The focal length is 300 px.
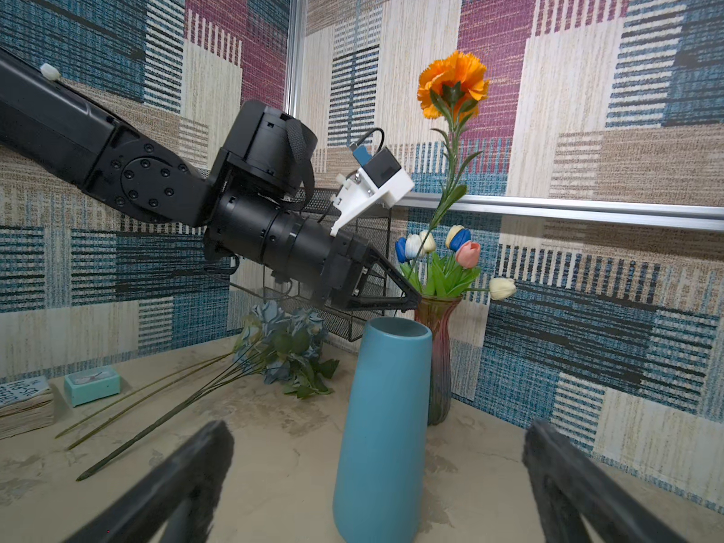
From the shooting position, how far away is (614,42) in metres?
0.461

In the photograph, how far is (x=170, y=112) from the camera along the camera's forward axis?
2.315 feet

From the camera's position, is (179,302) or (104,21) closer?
(104,21)

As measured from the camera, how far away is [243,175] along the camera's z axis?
0.275 meters

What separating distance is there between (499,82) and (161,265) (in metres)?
0.823

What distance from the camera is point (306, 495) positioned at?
1.252ft

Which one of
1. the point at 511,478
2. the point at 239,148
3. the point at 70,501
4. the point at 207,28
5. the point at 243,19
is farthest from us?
the point at 243,19

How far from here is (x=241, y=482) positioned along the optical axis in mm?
392

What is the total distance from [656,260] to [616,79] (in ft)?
0.911

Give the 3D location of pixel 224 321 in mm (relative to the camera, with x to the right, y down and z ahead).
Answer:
(-386, 132, 890)

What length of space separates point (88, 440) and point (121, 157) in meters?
0.405

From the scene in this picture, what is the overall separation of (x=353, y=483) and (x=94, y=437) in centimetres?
38.5

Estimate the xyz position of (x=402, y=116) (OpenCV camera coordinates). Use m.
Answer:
(0.096, -0.340, 0.705)

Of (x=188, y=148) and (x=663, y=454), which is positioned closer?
(x=663, y=454)

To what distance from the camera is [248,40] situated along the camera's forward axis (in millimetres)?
812

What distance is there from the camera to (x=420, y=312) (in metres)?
0.531

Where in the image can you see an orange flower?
[450,79]

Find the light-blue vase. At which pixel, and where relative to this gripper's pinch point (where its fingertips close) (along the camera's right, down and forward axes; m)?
(385, 424), offset (0.019, 0.089, 0.203)

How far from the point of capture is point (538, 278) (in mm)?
563
